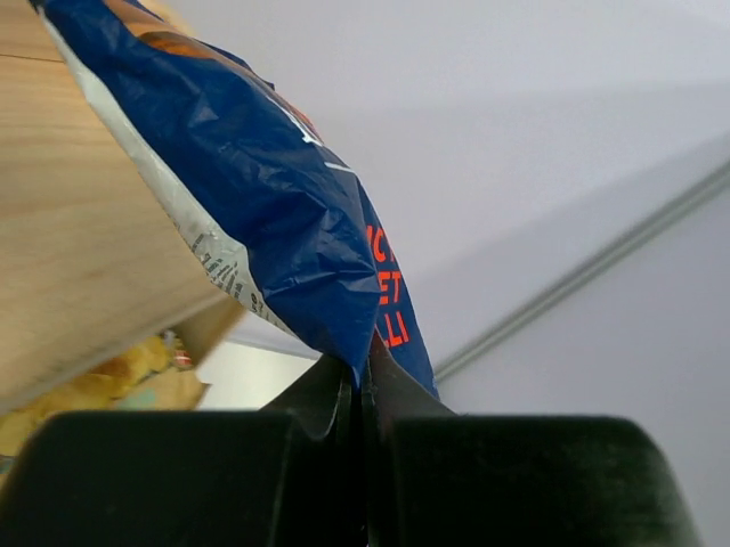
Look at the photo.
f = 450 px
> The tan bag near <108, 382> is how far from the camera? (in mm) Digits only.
329
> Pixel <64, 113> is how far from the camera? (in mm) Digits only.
255
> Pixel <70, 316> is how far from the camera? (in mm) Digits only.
187
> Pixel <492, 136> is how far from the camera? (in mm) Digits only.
582
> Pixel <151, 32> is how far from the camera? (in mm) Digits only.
107
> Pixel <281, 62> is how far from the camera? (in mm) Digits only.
452
